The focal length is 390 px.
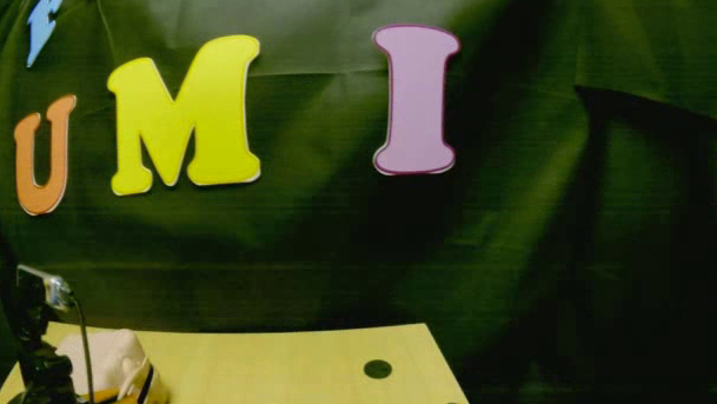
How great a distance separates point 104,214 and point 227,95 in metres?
0.41

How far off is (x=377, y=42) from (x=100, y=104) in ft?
2.00

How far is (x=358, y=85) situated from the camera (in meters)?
0.78

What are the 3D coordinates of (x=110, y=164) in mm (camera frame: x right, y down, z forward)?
(-544, -130, 736)

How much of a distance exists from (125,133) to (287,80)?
370 millimetres

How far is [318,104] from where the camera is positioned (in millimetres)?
775

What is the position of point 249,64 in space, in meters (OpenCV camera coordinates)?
(-0.218, -0.334, 0.736)

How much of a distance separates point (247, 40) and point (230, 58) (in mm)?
55

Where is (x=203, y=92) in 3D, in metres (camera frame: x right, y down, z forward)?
(-0.314, -0.274, 0.737)

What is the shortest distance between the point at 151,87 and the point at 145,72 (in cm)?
4.8

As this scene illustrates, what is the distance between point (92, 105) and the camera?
701mm

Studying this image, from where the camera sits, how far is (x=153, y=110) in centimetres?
72.9

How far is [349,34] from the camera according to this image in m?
0.75

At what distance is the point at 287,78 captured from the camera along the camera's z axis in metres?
0.75

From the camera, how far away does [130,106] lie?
28.34 inches

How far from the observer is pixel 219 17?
0.71 metres

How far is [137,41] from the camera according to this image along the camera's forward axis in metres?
0.69

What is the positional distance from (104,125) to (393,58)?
0.64 m
